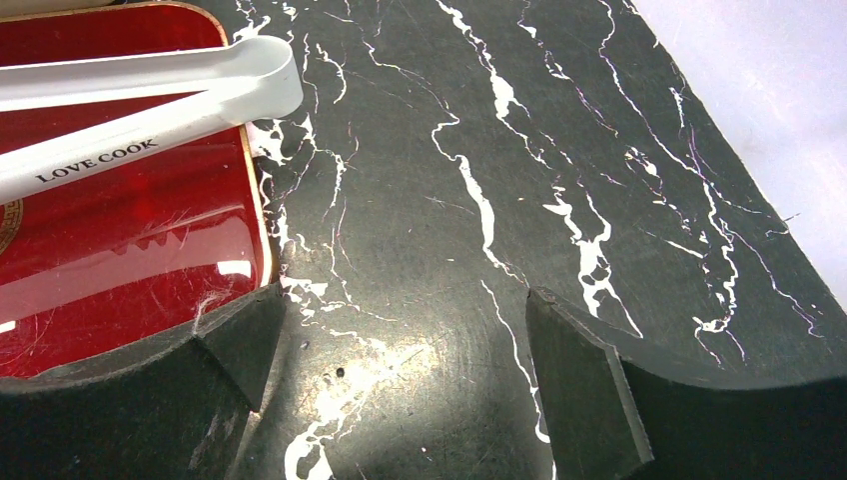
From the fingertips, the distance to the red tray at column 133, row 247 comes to 11.3 cm.
